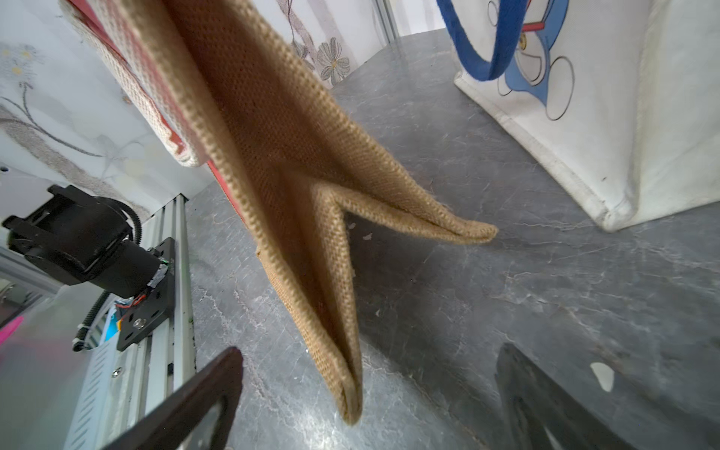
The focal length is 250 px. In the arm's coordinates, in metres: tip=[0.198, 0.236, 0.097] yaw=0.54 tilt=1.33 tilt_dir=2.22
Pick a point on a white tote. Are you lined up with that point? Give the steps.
White tote: pixel (603, 94)
Spot straight below the gripper: (429, 422)
Gap right in the picture ~ 0.159 m
Gap up in the picture ~ 0.135 m
Picture right, in the arm's axes = (cos(yaw), sin(yaw)) = (cos(0.54), sin(0.54)) = (0.858, 0.514)
Picture up, in the arm's axes = (-sin(yaw), cos(yaw)) = (-0.514, 0.858)
Move = gap right * picture right + gap up * picture up = 0.159 * (0.858, 0.514) + 0.135 * (-0.514, 0.858) = (0.067, 0.198) m
Goal = tip + move = (0.198, 0.236) + (0.067, 0.198) = (0.265, 0.434) m
Distance to move = sqrt(0.067**2 + 0.198**2) = 0.209 m
Lined up (within 0.02 m)? 0.209 >= 0.02, so no
